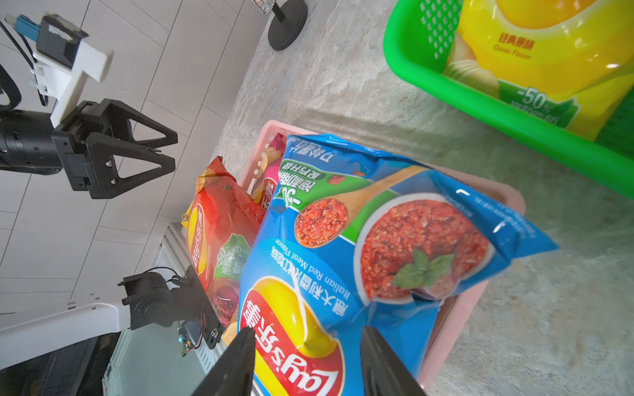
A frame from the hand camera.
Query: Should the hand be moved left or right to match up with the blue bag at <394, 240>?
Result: right
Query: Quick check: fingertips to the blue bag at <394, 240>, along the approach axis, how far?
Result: about 0.034 m
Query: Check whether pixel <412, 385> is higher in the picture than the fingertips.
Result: no
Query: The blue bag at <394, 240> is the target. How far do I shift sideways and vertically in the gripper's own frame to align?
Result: 0.044 m right, 0.023 m up
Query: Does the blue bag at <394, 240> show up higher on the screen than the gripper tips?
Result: yes
